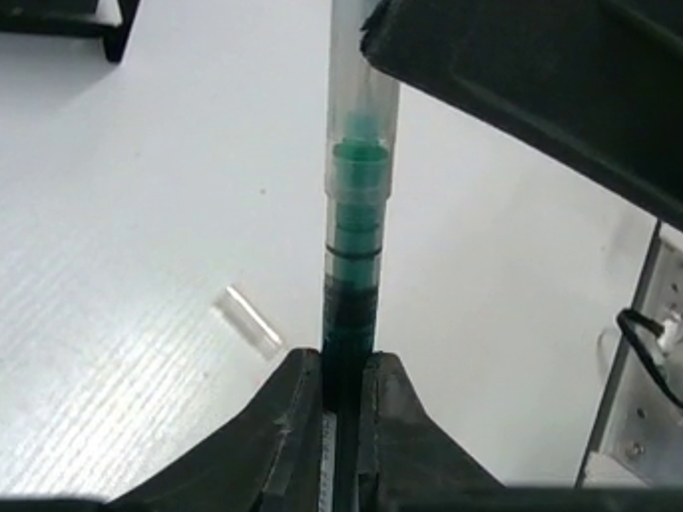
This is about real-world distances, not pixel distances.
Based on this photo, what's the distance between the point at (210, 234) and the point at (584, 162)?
12.0 inches

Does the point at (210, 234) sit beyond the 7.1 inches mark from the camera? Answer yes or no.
yes

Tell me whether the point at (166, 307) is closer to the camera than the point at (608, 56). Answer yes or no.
no

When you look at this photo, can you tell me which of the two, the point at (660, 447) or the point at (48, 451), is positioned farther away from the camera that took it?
the point at (660, 447)

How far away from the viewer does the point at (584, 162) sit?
4.9 inches

